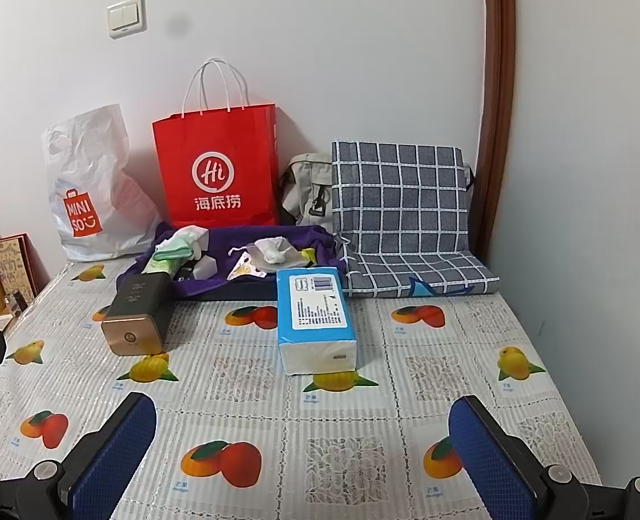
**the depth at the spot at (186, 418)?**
~34.5cm

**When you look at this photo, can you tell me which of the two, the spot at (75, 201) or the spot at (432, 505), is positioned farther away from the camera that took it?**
The spot at (75, 201)

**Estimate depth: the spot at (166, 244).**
~57.9cm

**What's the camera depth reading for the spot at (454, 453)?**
~30.5cm

